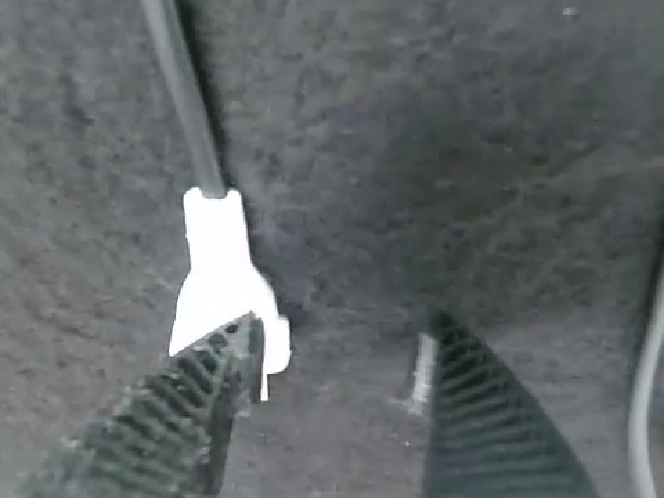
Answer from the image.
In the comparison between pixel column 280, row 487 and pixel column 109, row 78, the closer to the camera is pixel column 109, row 78.
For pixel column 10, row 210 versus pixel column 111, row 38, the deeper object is pixel column 10, row 210.
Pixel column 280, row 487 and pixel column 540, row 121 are 0.126 meters apart.
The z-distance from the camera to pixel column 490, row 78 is 0.089 meters.
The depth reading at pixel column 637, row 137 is 0.095 meters.
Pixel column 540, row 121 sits 0.093 meters from the camera.
